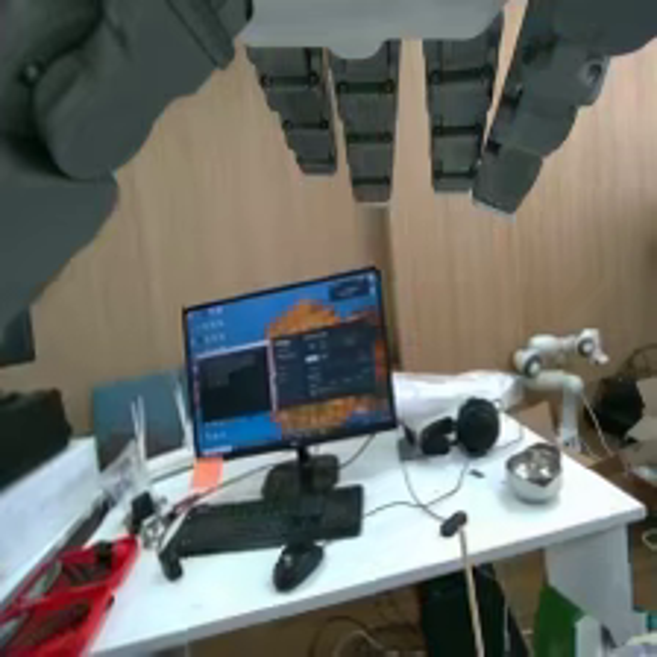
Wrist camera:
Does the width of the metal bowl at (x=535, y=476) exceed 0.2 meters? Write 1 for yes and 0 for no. 0
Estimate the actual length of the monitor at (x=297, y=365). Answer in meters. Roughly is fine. About 0.54 meters.
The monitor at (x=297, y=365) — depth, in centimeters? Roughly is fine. About 108 centimeters.
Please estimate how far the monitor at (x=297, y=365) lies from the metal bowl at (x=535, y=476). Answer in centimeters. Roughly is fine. About 59 centimeters.
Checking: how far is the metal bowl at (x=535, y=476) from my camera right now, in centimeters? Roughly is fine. About 81 centimeters.
